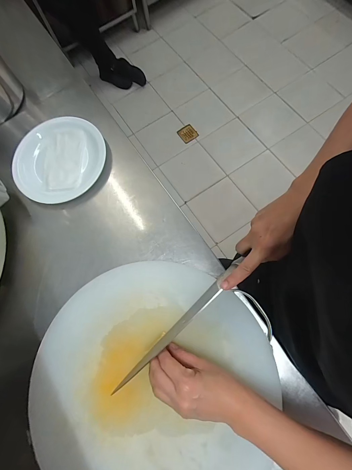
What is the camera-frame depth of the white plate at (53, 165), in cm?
47.0
